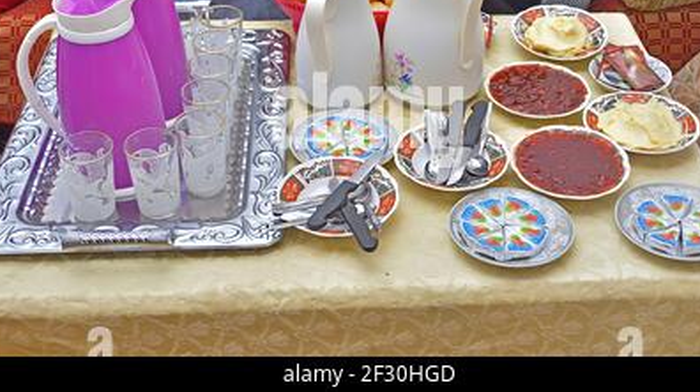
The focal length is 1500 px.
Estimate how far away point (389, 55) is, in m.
2.213
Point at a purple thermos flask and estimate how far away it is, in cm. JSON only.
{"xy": [96, 67], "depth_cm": 193.0}
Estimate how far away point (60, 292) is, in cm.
189.2
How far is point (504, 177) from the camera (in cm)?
208.1
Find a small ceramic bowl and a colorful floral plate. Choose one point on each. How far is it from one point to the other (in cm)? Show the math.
Small ceramic bowl: at (566, 195), depth ≈ 201.6 cm
Colorful floral plate: at (679, 221), depth ≈ 197.0 cm
Gap in the image plane ≈ 14.7 cm
Depth gap = 201.6 - 197.0 = 4.6 cm
Distance = √(gap in the image plane² + depth gap²) = √(14.7² + 4.6²) = 15.4 cm
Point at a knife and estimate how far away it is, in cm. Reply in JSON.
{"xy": [349, 207], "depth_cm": 195.6}
